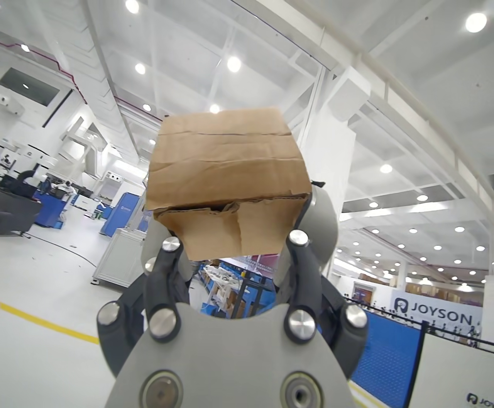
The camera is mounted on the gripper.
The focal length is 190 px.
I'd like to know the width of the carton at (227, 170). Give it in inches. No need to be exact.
It's about 3 in across.
